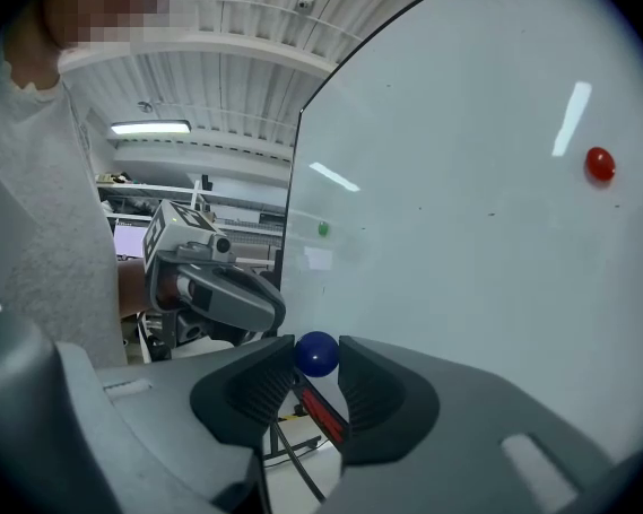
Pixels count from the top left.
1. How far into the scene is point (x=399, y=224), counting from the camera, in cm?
21.6
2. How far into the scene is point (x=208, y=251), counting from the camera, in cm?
17.6
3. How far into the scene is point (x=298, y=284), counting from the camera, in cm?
44.3
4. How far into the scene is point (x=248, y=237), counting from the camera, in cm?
329.3
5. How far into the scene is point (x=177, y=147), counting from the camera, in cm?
200.0
